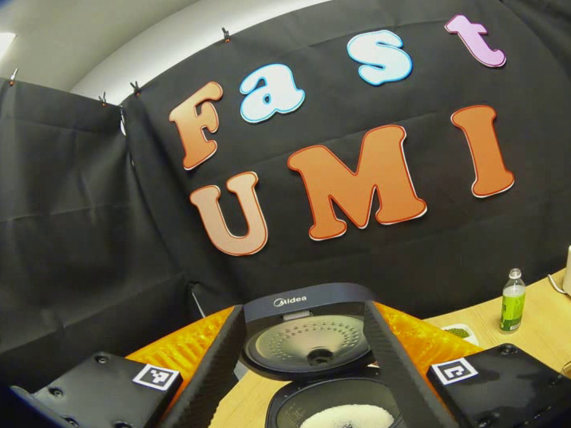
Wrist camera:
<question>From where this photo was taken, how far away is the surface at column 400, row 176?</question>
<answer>26.8in</answer>
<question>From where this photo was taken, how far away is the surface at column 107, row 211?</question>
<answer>32.7in</answer>
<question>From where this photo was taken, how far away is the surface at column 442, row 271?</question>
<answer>26.5in</answer>
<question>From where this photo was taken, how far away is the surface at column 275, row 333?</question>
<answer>11.6in</answer>
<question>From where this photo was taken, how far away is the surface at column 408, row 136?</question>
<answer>25.9in</answer>
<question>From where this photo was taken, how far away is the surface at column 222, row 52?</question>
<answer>34.8in</answer>
